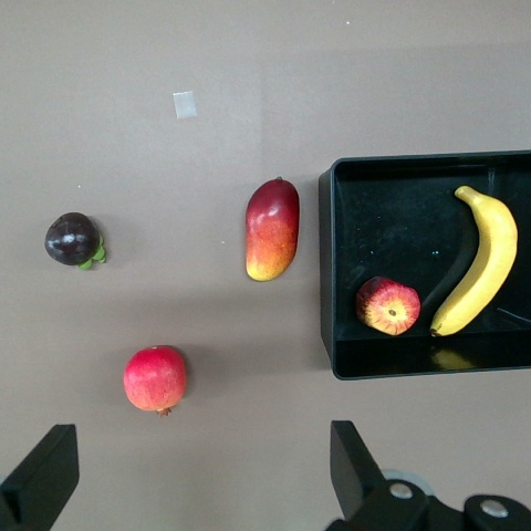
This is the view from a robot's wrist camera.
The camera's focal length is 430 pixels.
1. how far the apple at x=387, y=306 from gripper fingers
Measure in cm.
approximately 38.8 cm
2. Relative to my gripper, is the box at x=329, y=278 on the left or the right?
right
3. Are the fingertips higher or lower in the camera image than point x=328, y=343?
lower
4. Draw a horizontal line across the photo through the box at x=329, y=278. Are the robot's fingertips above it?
no
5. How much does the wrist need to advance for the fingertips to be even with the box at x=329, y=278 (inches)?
approximately 12.4 in
